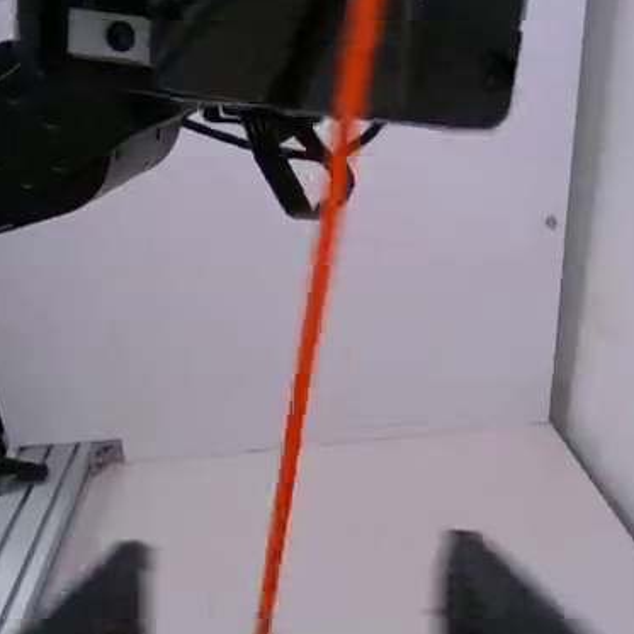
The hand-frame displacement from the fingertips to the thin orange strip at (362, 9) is 0.4 inches to the right, 2.8 inches up and 1.4 inches forward.
